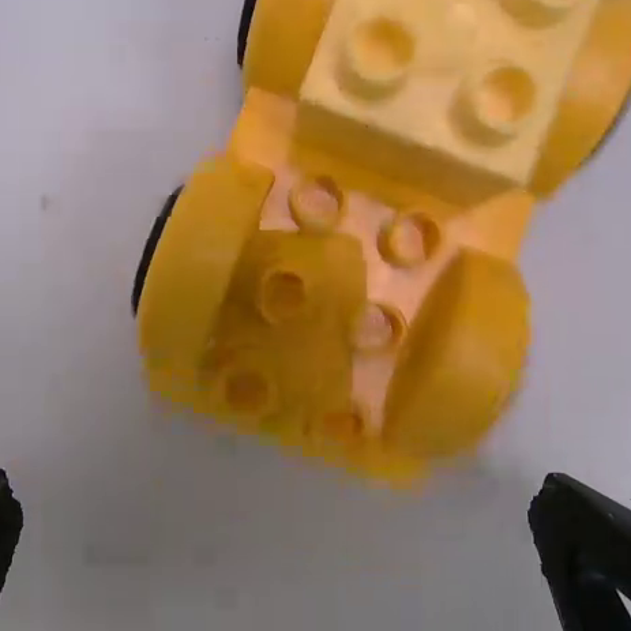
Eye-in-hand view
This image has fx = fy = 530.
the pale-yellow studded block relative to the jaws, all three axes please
0.02 meters right; 0.07 meters up; 0.00 meters forward.

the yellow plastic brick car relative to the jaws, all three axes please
0.01 meters right; 0.04 meters up; 0.01 meters forward.

